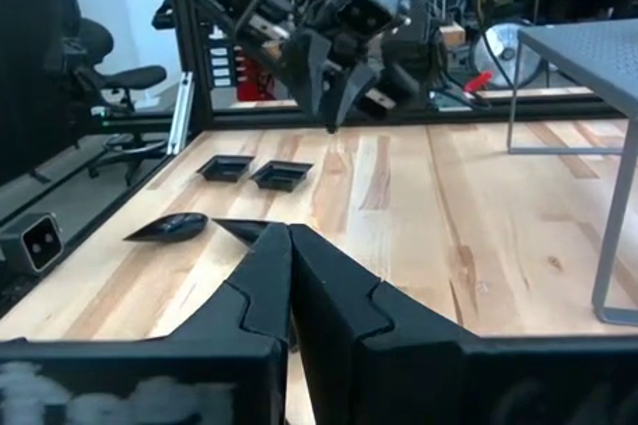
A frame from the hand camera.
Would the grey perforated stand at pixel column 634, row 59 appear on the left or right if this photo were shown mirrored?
Left.
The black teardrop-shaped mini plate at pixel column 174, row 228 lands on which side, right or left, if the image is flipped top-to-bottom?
Left.
